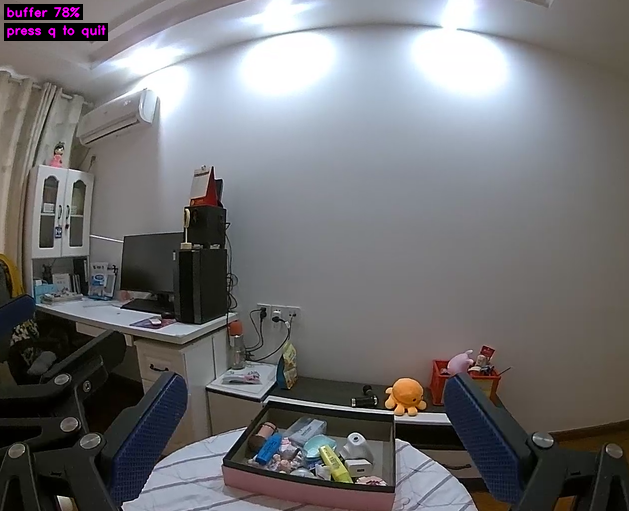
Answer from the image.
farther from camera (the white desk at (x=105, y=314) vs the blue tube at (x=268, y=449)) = white desk
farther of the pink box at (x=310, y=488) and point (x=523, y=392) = point (x=523, y=392)
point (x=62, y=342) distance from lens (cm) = 149
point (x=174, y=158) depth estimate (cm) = 182
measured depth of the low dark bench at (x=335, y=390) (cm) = 142
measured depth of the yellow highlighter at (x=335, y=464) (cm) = 41
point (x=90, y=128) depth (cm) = 188
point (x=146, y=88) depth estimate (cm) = 175
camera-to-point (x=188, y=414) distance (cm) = 119
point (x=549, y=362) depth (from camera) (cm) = 129
